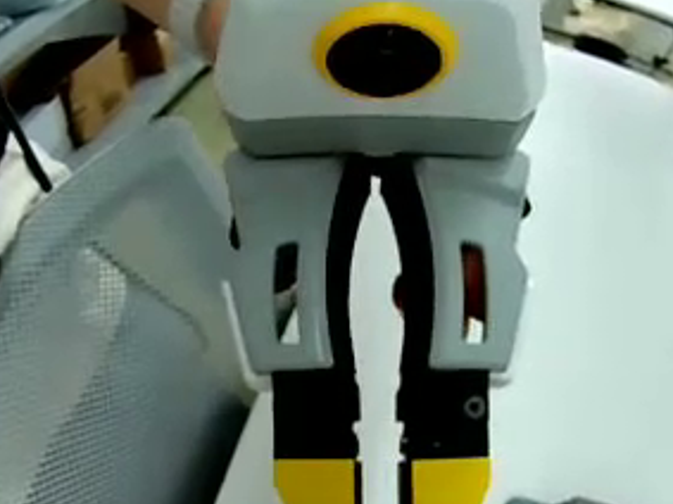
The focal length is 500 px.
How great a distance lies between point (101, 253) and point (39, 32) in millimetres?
1189

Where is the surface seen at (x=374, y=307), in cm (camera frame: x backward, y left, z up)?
(-35.7, -2.7, -4.0)

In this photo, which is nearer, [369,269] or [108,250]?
[108,250]

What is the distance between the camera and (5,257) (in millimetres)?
215

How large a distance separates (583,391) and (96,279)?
324mm

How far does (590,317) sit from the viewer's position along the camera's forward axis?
0.352 metres

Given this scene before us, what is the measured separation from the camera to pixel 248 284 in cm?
13.2

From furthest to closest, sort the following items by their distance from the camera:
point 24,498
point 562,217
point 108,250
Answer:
point 562,217
point 108,250
point 24,498

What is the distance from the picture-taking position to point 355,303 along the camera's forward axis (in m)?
0.359

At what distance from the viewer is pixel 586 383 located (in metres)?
0.314

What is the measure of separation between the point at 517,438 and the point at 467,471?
0.202 meters

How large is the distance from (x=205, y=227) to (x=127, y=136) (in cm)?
7.9

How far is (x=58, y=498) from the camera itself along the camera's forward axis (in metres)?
0.223

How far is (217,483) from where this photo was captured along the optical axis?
0.323 metres

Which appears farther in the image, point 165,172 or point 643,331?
point 643,331

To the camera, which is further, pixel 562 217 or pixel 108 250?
pixel 562 217

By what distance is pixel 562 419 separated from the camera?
0.973 feet

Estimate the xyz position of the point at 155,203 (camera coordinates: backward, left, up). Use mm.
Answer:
(-287, 106, 32)

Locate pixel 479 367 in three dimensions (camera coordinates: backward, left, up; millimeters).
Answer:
(-123, -36, -29)

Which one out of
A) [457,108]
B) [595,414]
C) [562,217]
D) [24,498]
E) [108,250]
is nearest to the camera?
[457,108]

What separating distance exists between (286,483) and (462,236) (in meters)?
0.079

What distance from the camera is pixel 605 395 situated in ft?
1.007

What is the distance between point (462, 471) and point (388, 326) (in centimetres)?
23.2
